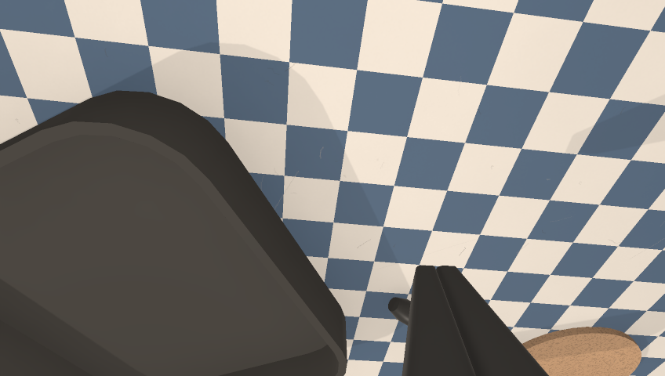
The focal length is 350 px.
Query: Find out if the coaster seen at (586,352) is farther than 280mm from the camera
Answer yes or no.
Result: no
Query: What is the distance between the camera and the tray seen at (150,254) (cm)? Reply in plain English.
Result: The camera is separated from the tray seen at (150,254) by 15.9cm.
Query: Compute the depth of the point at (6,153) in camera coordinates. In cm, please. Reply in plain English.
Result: Along the camera's viewing axis, the point at (6,153) is 10.4cm out.
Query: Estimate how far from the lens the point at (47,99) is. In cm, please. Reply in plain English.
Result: The z-distance from the camera to the point at (47,99) is 12.0cm.
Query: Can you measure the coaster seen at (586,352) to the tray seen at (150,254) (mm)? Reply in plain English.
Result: From the coaster seen at (586,352) to the tray seen at (150,254) it is 246mm.
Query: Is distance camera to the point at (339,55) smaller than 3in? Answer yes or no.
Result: no
